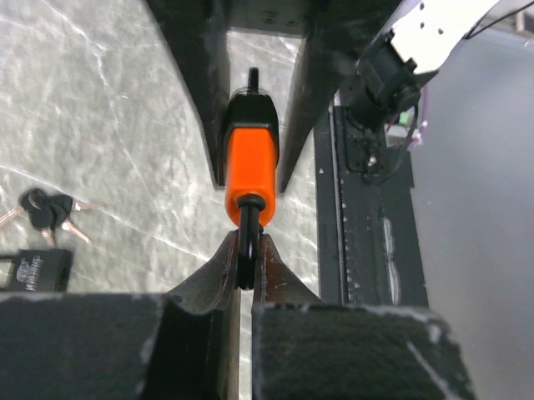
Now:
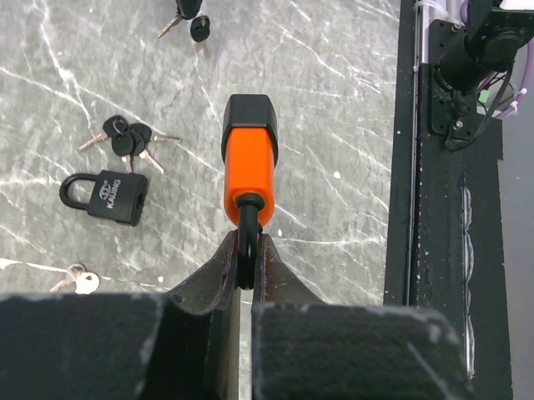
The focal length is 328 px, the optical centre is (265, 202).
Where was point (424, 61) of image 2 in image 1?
[336, 103]
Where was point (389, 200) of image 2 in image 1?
[317, 239]
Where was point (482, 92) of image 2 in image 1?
[391, 127]
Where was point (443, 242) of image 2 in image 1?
[370, 272]
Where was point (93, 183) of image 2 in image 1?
[9, 262]
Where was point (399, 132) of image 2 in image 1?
[321, 171]
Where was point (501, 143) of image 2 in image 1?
[412, 172]
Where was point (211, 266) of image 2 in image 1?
on the gripper
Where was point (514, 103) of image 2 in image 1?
[418, 135]
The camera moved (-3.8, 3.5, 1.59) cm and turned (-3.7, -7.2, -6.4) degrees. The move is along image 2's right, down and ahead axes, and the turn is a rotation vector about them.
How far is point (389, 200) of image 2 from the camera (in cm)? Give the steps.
In image 1: (317, 239)
Lens distortion: small
Corrected for the turn = (317, 239) rotated by (3.7, 7.2, 6.4) degrees = (356, 226)
Disparity in x = 356 - 389 = -33 px
Pixels from centre = 356 - 265 = 91 px
Depth = (focal length · move right - pixels from centre · move ahead) / disparity = (328 · (-3.8) - 91 · 1.59) / (-33) = (-1246.4 - 144.69) / (-33) = -1391.09 / (-33) = 42.2 cm
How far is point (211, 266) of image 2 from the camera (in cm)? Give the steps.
In image 1: it moves with the camera, so can't triangulate
Depth ≈ 10.1 cm
